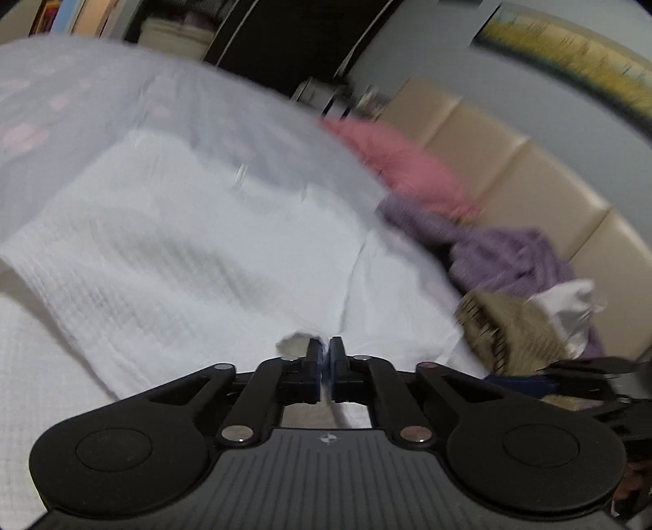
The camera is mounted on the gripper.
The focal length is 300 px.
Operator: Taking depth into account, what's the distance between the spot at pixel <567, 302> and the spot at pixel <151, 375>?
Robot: around 23.8 in
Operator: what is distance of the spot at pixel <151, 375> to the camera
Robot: around 4.8 in
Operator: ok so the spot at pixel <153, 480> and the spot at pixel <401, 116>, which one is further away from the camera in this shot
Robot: the spot at pixel <401, 116>
